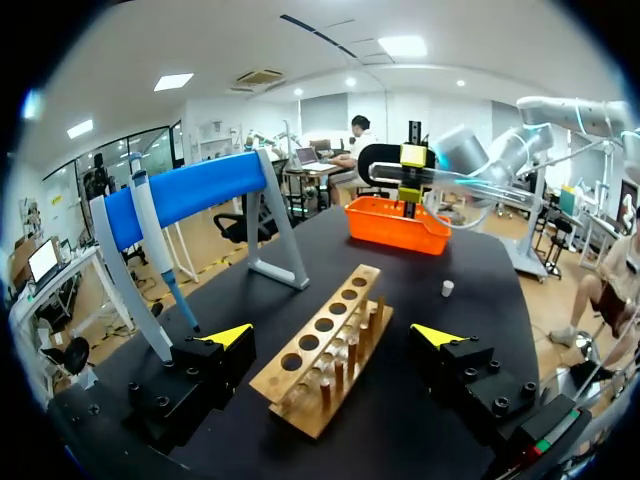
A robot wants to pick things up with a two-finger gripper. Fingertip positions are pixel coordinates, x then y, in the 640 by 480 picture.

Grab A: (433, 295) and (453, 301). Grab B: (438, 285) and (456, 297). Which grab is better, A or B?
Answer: B

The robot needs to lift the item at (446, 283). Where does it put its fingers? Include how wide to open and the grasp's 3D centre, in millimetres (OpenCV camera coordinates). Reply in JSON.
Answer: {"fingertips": [[436, 288], [455, 295]], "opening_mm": 43, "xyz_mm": [232, 84, 378]}

